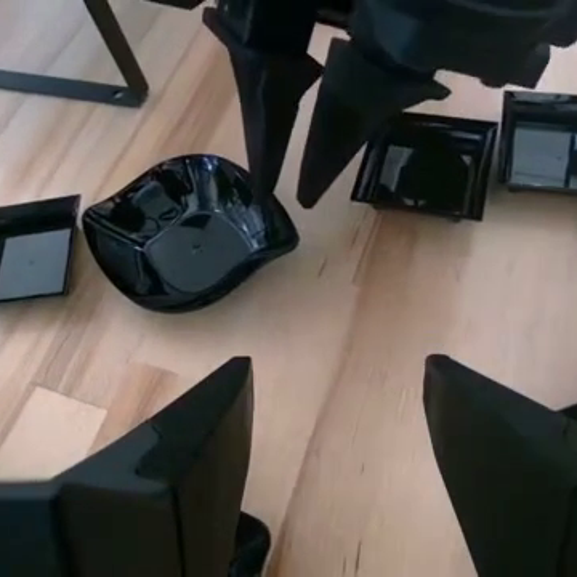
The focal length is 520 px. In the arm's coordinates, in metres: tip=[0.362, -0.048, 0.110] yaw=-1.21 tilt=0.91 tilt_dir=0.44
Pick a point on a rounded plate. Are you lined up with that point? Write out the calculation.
Rounded plate: at (188, 233)
Where the gripper would land, going straight down: (353, 493)
Gap right in the picture ≈ -0.075 m
Gap up in the picture ≈ 0.124 m
Picture right, in the arm's axes = (cos(yaw), sin(yaw)) = (cos(-1.21), sin(-1.21)) = (0.353, -0.936)
Picture up, in the arm's axes = (-sin(yaw), cos(yaw)) = (0.936, 0.353)
Move = gap right · picture right + gap up · picture up = -0.075 · (0.353, -0.936) + 0.124 · (0.936, 0.353) = (0.090, 0.114) m
Goal = tip + move = (0.362, -0.048) + (0.090, 0.114) = (0.452, 0.066) m
Distance to move = √(0.090² + 0.114²) = 0.145 m
Lined up (within 0.02 m)? 0.145 ≥ 0.02, so no
